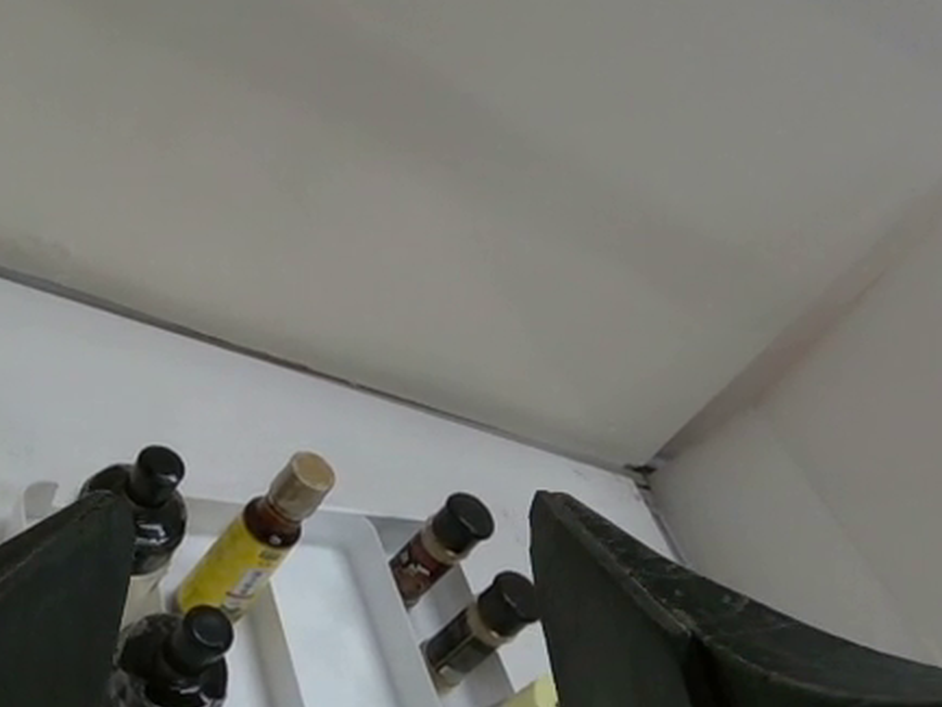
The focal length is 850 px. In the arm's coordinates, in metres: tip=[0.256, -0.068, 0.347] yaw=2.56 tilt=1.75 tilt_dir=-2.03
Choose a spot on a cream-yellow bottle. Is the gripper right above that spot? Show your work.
Cream-yellow bottle: pixel (237, 567)
Spot straight below the gripper: below the picture
Gap right in the picture ≈ 0.085 m
Gap up in the picture ≈ 0.226 m
Picture right, in the arm's axes = (cos(yaw), sin(yaw)) = (cos(2.56), sin(2.56)) = (-0.836, 0.549)
Picture up, in the arm's axes = (-sin(yaw), cos(yaw)) = (-0.549, -0.836)
Move = gap right * picture right + gap up * picture up = 0.085 * (-0.836, 0.549) + 0.226 * (-0.549, -0.836) = (-0.195, -0.142) m
Target = tip + move = (0.256, -0.068) + (-0.195, -0.142) = (0.061, -0.210) m
Distance to move = sqrt((-0.195)^2 + (-0.142)^2) = 0.241 m
Lined up (within 0.02 m)? 0.241 >= 0.02, so no
